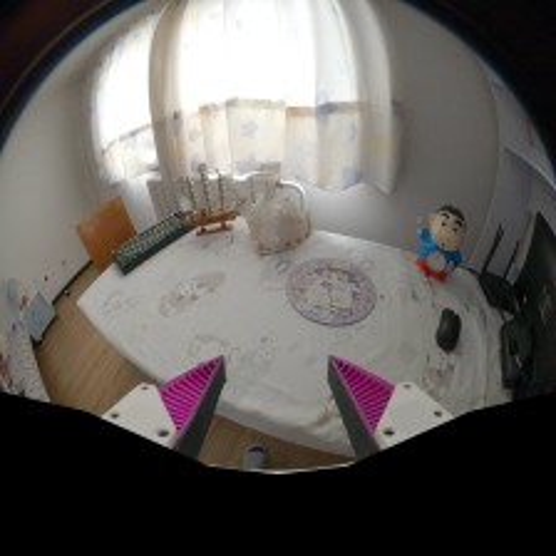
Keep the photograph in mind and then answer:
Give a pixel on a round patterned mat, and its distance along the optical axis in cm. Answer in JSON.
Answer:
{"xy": [331, 291], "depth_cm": 51.6}

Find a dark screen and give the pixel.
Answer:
(532, 286)

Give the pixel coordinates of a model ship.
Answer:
(219, 199)

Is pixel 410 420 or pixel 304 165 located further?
pixel 304 165

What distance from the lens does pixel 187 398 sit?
3.53 inches

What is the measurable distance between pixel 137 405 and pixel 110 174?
1.74 meters

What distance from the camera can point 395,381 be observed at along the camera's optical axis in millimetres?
342

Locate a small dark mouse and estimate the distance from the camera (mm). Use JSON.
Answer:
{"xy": [448, 326], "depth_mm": 383}

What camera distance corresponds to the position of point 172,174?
0.87 meters

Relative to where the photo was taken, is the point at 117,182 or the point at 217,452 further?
the point at 117,182

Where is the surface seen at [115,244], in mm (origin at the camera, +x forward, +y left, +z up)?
(956, 919, 183)

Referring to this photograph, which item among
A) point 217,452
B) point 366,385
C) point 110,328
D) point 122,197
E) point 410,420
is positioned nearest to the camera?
point 410,420

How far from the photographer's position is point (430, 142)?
20.98 inches

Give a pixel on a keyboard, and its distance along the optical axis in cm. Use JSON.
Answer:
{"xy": [150, 242], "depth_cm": 63.7}

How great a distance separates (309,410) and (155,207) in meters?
1.33

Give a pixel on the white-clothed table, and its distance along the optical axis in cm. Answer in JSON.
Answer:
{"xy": [249, 336], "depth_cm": 43.4}

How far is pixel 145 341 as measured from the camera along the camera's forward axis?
0.41m

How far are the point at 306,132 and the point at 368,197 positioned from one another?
37.4cm

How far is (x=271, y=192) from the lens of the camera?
587 mm

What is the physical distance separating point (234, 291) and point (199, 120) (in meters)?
0.76

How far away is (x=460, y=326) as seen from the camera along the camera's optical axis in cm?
38.8

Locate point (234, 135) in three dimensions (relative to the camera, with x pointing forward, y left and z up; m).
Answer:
(0.710, 0.172, 0.558)

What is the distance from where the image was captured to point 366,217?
874 millimetres
